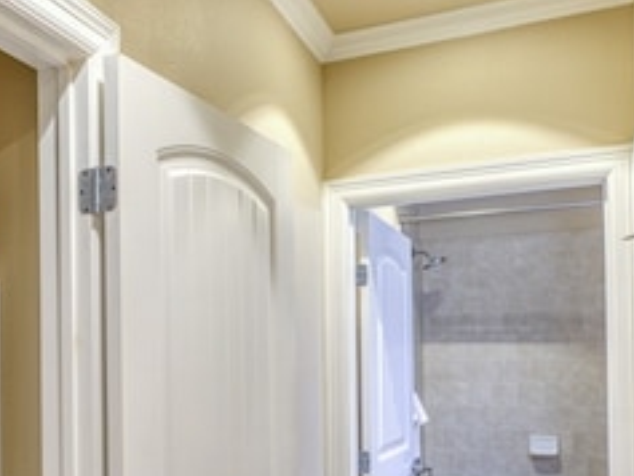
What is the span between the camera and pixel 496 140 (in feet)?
9.48

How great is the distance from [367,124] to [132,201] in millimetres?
1692

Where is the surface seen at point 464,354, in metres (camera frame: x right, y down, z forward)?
(0.89, 0.77, 5.29)

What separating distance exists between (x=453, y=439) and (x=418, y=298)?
3.09ft

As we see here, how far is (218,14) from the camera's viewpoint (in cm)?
215

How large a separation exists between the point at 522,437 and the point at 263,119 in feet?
11.2

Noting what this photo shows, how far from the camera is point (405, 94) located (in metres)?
3.02

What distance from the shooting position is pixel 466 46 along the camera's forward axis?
117 inches

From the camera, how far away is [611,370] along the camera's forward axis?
8.89 ft

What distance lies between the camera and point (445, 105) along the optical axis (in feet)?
9.73

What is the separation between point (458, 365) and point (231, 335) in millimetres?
3674

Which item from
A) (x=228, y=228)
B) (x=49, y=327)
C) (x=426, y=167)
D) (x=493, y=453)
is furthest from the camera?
(x=493, y=453)

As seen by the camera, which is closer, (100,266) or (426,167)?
(100,266)

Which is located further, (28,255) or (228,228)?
(228,228)

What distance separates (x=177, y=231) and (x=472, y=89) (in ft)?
5.24

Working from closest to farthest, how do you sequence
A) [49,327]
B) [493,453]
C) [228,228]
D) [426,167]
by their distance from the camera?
[49,327] → [228,228] → [426,167] → [493,453]

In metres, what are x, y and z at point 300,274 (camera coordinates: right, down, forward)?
(-0.07, 0.13, 2.75)

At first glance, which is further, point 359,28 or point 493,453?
point 493,453

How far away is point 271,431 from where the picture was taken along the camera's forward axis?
6.52 ft

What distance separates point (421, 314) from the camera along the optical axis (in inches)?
213

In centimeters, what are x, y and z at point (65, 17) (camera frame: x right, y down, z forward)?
(-44, -38, 138)

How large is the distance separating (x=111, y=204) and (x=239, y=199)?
0.54 m

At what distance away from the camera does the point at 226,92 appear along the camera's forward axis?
7.15 ft
